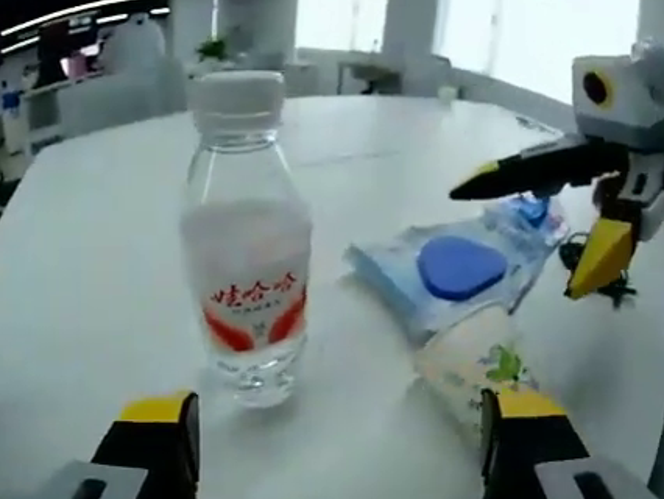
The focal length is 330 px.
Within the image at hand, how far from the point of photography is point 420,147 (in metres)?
0.66

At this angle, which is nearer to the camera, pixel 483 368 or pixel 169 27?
pixel 483 368

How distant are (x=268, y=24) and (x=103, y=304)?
5.06 m

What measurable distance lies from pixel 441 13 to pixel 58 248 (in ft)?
10.32

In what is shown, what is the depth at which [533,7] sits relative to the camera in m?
1.61

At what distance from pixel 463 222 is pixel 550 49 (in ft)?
7.91

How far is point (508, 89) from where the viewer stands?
209.2cm

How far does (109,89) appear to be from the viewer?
74.5 centimetres

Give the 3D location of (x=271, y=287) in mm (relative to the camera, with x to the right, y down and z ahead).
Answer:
(-23, 15, 126)

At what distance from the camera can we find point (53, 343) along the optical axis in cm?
18.7

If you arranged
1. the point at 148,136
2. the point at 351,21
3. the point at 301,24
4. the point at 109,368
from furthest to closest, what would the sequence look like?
the point at 301,24
the point at 351,21
the point at 148,136
the point at 109,368

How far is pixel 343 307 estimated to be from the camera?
259 millimetres

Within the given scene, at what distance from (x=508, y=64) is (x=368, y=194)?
2.48 m

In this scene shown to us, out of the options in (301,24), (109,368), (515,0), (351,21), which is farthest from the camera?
(301,24)

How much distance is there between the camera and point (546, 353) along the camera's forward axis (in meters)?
0.22

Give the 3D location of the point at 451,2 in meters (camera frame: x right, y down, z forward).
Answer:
(1.042, -2.151, 2.141)

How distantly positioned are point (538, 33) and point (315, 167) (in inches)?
96.71

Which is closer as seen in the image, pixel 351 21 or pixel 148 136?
pixel 148 136

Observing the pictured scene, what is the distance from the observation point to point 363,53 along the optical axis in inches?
121.20

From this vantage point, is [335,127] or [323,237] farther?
[335,127]

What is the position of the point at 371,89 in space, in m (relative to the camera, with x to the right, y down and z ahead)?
(0.383, -1.526, 2.884)

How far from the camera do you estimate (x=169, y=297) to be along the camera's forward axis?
25.0cm

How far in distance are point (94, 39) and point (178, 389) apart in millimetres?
3399
